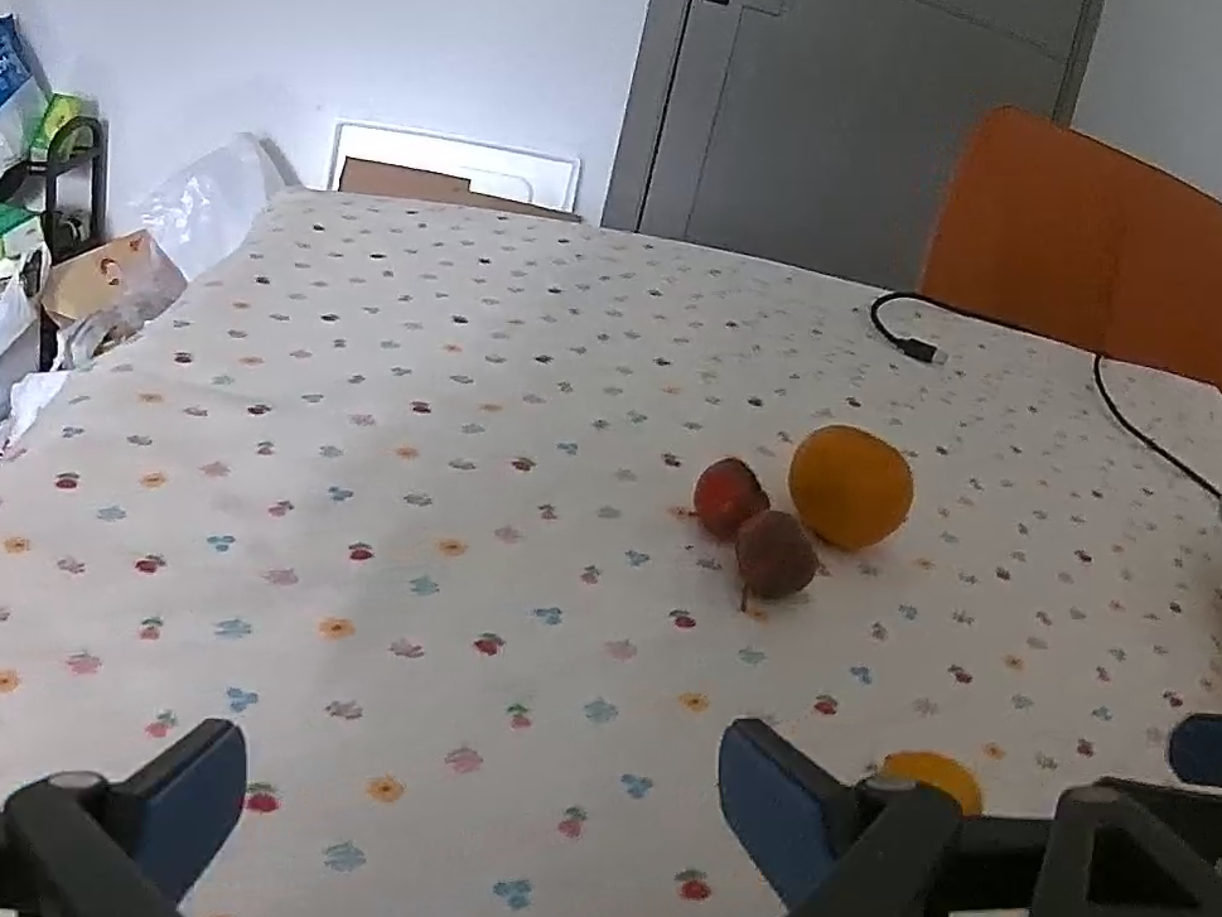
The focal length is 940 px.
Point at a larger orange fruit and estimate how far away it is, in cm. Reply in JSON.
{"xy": [850, 481], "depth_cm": 28.3}
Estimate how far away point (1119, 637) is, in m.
0.281
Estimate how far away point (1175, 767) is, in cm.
21.0
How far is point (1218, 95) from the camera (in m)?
1.057
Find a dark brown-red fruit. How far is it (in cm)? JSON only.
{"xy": [773, 549], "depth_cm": 25.8}
